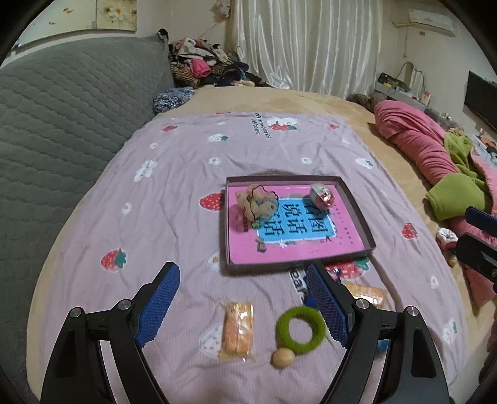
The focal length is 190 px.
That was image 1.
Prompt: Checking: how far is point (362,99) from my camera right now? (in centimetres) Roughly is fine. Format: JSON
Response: {"answer_cm": 124}

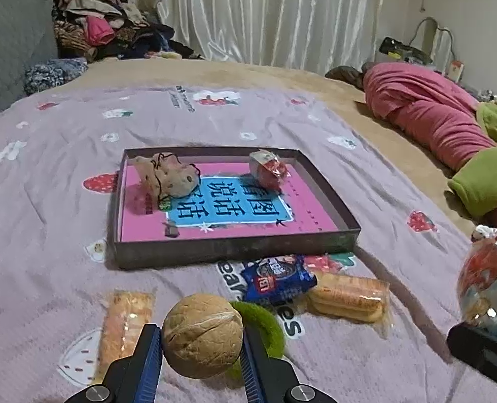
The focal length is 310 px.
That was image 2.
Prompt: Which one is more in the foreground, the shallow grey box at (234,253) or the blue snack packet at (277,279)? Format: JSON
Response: {"answer": "blue snack packet"}

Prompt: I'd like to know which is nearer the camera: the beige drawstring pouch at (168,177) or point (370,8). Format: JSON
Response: {"answer": "beige drawstring pouch at (168,177)"}

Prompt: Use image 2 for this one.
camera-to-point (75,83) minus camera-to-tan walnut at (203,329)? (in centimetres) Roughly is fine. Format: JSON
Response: {"answer_cm": 93}

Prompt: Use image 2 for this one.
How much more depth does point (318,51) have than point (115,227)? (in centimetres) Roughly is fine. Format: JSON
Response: {"answer_cm": 239}

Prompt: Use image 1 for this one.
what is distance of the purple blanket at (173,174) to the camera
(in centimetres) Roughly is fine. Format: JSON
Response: {"answer_cm": 50}

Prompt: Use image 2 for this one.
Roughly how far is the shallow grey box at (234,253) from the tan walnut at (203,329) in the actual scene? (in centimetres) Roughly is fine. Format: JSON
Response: {"answer_cm": 25}

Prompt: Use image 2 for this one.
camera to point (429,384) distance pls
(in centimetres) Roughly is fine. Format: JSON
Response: {"answer_cm": 23}

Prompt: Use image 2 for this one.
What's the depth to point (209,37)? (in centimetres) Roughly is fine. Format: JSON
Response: {"answer_cm": 229}

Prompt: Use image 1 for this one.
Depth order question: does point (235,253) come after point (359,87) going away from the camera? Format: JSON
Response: {"answer": false}

